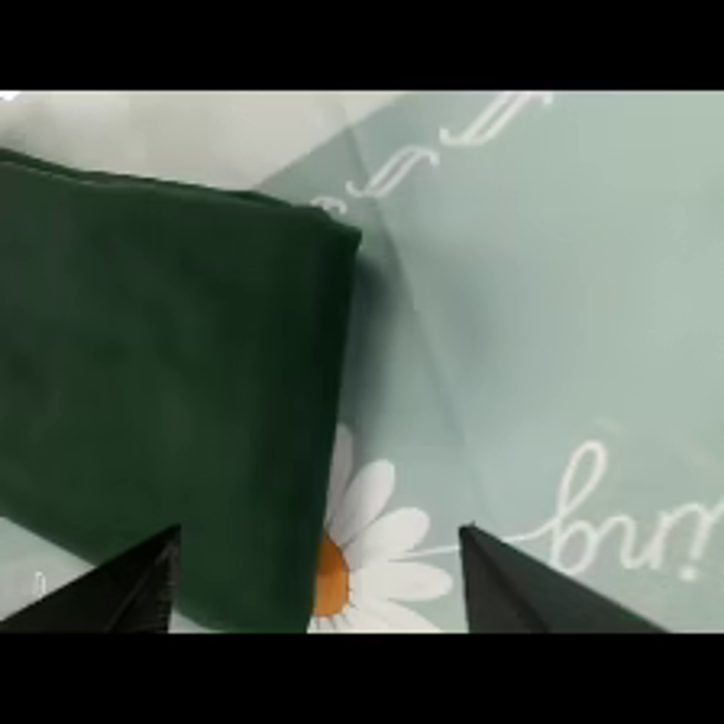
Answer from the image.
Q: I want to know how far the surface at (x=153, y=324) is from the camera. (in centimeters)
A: 26.0 cm.
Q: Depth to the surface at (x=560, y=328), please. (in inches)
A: 8.2 in.
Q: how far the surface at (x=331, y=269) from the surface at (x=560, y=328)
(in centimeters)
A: 7.0 cm.
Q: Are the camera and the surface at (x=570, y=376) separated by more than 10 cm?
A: Yes.
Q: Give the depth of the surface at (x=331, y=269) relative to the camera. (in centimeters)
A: 22.8 cm.
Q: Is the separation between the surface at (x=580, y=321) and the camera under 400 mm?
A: Yes.
